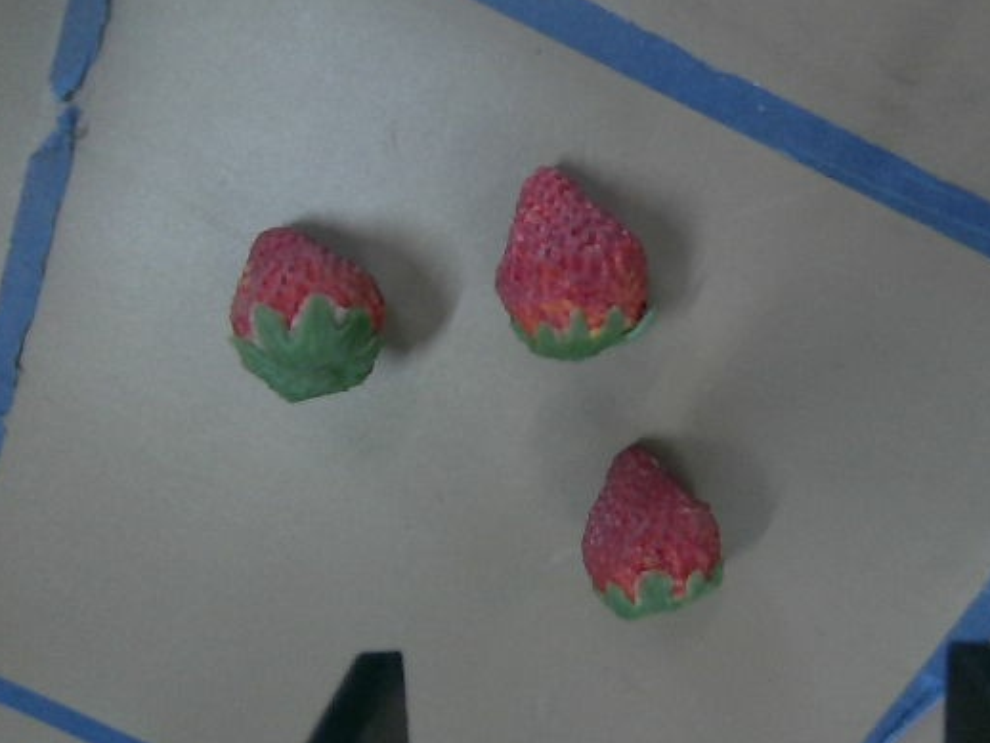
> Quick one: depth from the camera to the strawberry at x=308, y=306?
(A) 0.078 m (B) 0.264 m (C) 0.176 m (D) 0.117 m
C
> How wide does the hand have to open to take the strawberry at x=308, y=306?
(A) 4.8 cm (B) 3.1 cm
B
